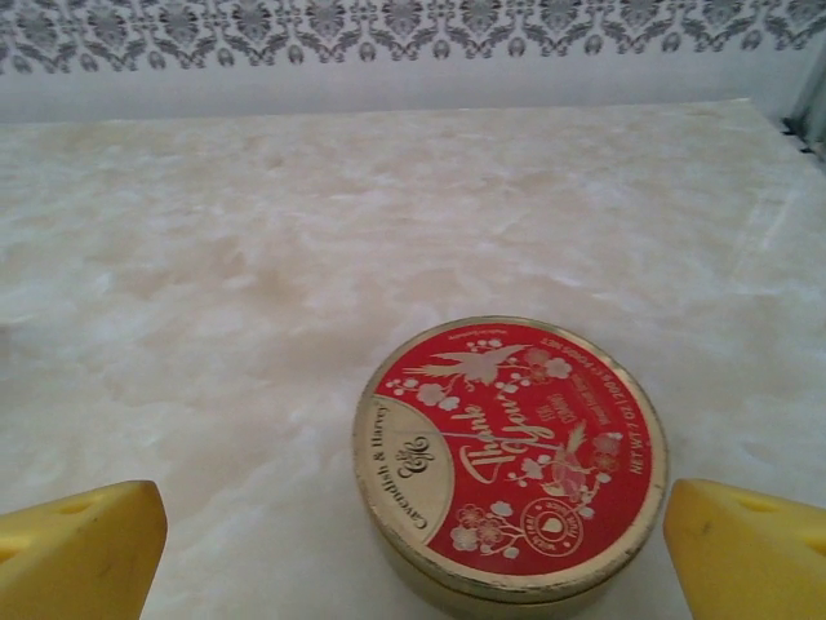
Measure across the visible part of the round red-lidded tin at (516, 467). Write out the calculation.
Physical span ~ 9.3 cm
Edge pixels: (355, 467), (666, 467)
Span in pixels = 666 - 355 = 311 px
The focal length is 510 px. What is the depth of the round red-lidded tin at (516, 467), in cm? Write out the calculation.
Depth = focal length * physical span / span in pixels = 510 * 9.3 / 311 = 15.3 cm
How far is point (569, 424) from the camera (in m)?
0.16
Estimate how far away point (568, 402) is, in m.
0.17
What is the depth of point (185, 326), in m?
0.26
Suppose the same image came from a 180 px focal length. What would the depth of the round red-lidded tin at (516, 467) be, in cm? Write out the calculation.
Depth = focal length * physical span / span in pixels = 180 * 9.3 / 311 = 5.4 cm
